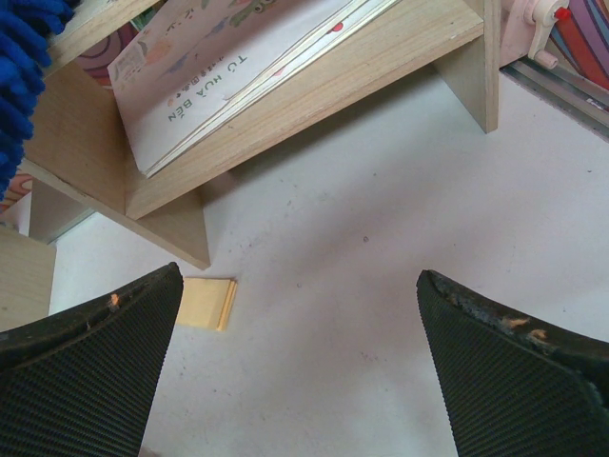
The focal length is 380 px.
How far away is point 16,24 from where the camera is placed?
17.6 cm

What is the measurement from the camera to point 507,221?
311 mm

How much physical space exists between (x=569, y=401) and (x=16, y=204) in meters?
0.80

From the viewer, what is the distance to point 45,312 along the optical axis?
489mm

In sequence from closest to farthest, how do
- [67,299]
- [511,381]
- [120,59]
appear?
[511,381]
[120,59]
[67,299]

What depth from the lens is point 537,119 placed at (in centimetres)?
33.9

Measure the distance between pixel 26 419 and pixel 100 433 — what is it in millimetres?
28

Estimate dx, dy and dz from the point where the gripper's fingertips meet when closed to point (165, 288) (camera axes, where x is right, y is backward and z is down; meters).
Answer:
(-0.047, 0.018, 0.002)

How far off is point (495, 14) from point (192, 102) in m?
0.24

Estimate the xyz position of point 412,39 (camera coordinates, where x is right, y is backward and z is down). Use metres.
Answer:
(0.079, -0.273, -0.140)

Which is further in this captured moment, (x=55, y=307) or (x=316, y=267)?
(x=55, y=307)

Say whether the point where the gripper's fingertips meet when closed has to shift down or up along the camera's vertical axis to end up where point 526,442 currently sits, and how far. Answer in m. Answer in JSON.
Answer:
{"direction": "down", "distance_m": 0.027}

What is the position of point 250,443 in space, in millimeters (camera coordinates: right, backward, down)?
(-45, -317, 178)

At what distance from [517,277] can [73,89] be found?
1.317ft

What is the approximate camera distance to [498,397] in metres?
0.09

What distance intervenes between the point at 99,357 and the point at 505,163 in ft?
1.14

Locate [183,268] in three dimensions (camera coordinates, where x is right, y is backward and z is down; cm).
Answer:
(-13.8, -43.1, 4.2)

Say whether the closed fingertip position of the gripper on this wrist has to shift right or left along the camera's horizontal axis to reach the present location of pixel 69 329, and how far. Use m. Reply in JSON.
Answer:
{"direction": "left", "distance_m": 0.050}

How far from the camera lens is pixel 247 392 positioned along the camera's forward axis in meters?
0.34

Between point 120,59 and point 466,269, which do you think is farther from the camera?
point 120,59

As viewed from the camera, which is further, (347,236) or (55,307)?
(55,307)

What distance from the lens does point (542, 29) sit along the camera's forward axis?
34.5cm

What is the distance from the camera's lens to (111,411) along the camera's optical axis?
97 millimetres

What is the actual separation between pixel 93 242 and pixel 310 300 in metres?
0.34

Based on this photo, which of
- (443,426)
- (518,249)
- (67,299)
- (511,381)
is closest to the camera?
(511,381)

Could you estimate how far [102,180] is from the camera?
30.9 centimetres

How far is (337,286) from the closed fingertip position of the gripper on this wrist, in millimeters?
203
